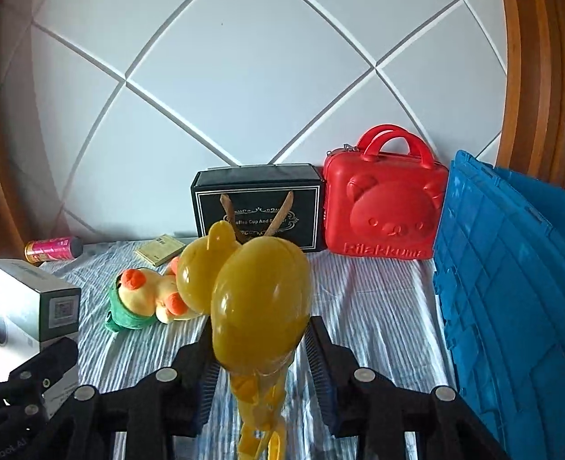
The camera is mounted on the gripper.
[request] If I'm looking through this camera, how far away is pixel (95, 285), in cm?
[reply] around 52.6 centimetres
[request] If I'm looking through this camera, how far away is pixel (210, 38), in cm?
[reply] around 49.0 centimetres
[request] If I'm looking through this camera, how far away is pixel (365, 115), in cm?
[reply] around 61.5 centimetres
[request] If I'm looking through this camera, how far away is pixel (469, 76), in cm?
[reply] around 55.8 centimetres
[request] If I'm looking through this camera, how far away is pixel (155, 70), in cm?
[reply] around 50.8 centimetres
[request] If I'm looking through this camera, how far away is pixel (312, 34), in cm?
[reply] around 50.9 centimetres
